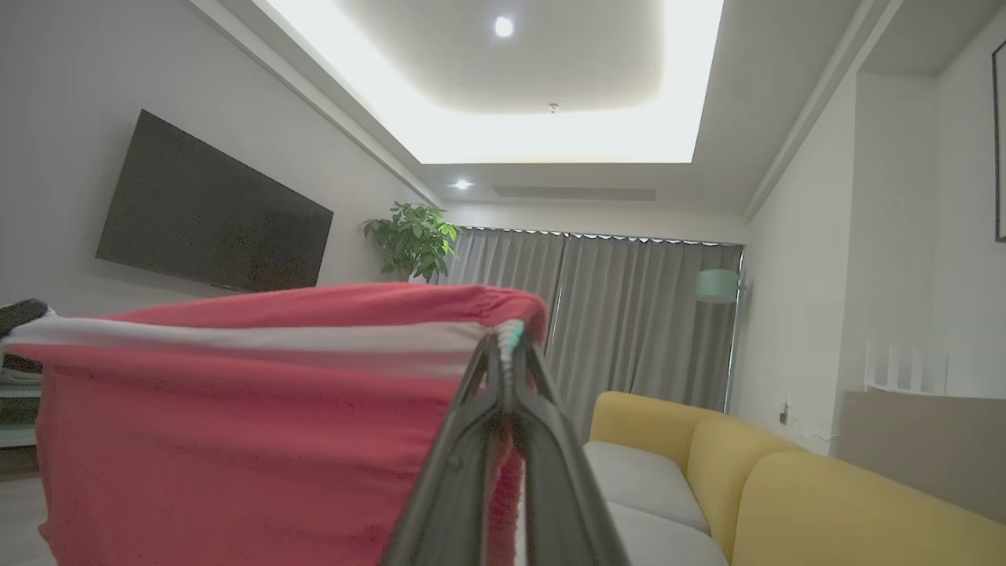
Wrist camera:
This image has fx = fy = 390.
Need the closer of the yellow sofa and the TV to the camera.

The yellow sofa

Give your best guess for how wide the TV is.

About 0.72 meters

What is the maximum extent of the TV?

About 1.18 meters

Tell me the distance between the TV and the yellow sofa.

About 2.72 meters

